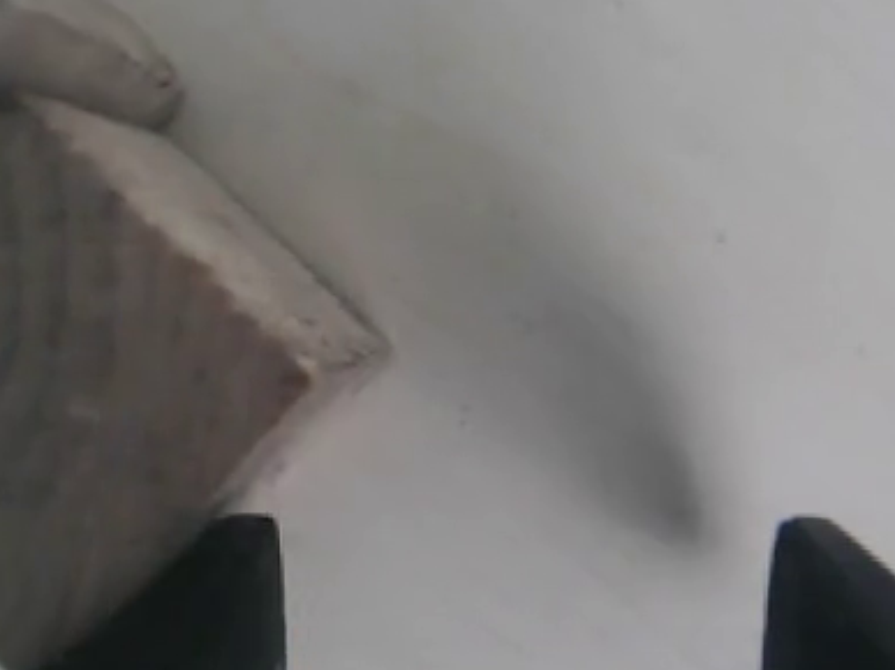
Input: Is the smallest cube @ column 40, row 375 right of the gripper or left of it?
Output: Left
